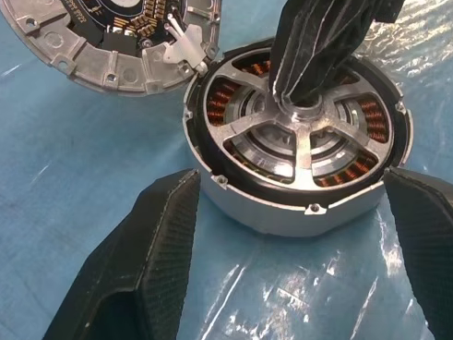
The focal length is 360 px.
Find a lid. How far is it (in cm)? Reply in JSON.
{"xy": [114, 4], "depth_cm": 14.9}
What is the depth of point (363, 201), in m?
0.134
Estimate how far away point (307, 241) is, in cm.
15.2
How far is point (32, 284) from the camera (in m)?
0.139
